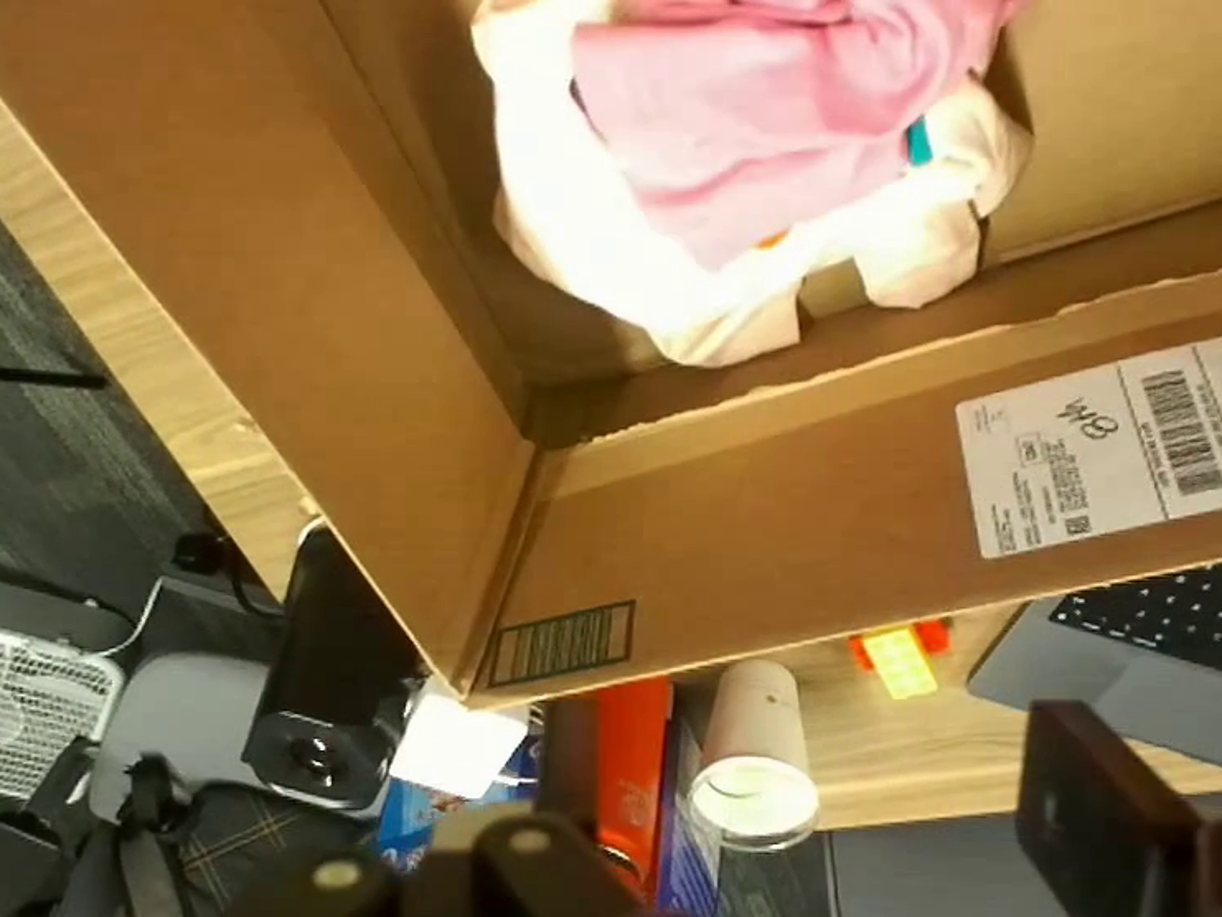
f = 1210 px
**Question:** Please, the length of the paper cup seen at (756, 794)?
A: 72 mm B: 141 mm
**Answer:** B

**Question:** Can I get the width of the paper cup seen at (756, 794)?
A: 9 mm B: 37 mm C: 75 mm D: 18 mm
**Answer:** C

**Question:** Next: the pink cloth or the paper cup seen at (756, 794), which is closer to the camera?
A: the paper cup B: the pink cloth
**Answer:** B

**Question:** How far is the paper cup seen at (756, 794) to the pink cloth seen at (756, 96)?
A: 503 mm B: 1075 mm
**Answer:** A

